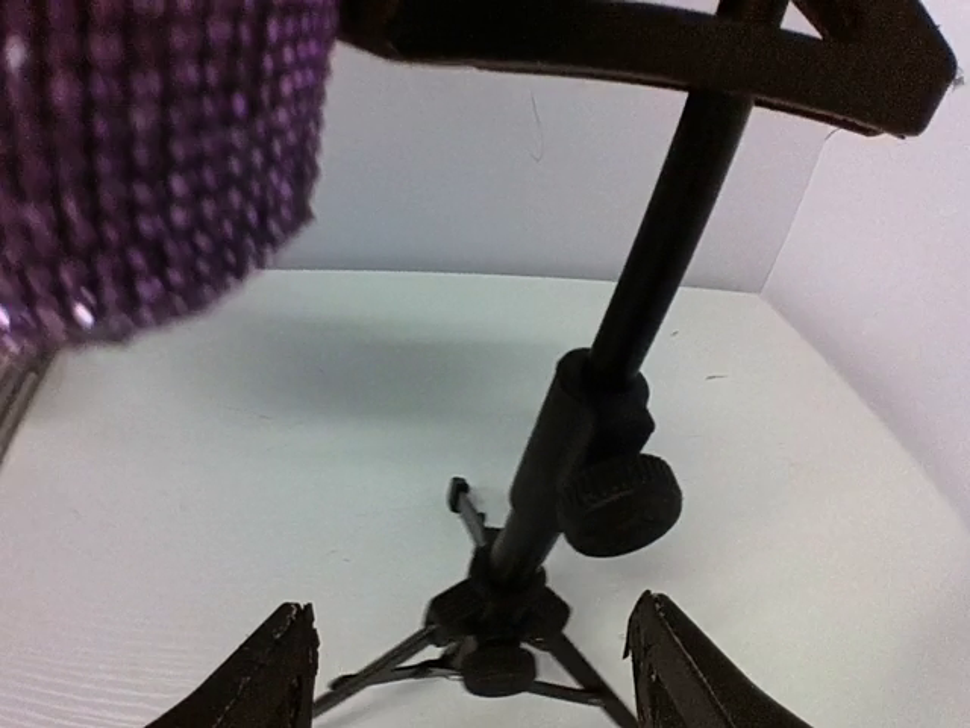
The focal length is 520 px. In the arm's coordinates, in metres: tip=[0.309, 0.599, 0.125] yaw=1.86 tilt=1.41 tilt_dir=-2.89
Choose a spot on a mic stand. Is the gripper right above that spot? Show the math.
Mic stand: at (584, 484)
Where the gripper would land: below the image
Gap right in the image ≈ 0.018 m
Gap up in the image ≈ 0.022 m
Image right, in the arm's axes = (cos(yaw), sin(yaw)) = (cos(1.86), sin(1.86)) = (-0.285, 0.958)
Image up, in the arm's axes = (-sin(yaw), cos(yaw)) = (-0.958, -0.285)
Move = gap right × image right + gap up × image up = 0.018 × (-0.285, 0.958) + 0.022 × (-0.958, -0.285) = (-0.026, 0.011) m
New position = tip + move = (0.309, 0.599) + (-0.026, 0.011) = (0.283, 0.610) m
Distance to move = √((-0.026)² + 0.011²) = 0.028 m
Lined up (within 0.02 m)? 0.028 ≥ 0.02, so no
